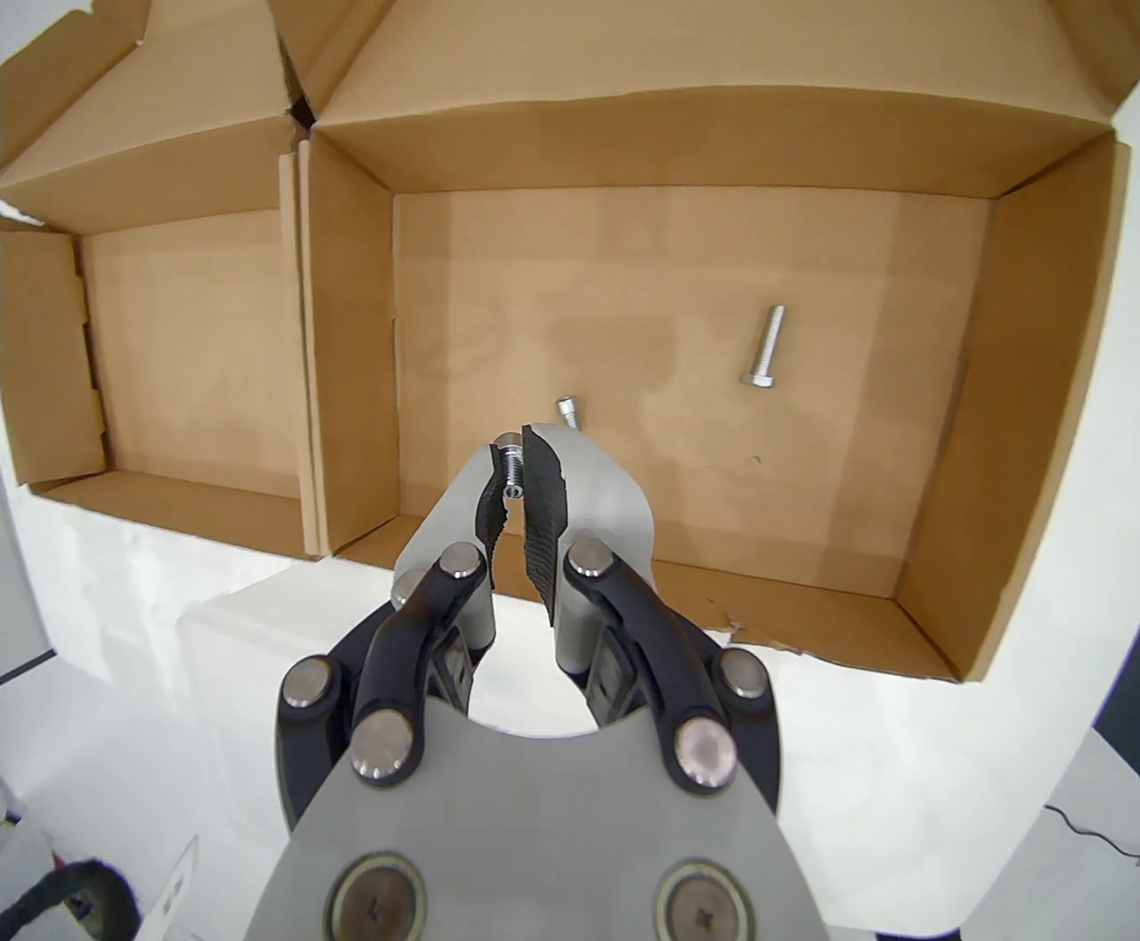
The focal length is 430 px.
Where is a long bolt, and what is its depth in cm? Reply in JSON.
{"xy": [761, 364], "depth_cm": 20.9}
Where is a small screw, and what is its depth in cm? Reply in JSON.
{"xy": [512, 449], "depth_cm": 13.0}
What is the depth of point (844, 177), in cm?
18.2
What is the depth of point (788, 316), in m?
0.209
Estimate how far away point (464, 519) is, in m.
0.102
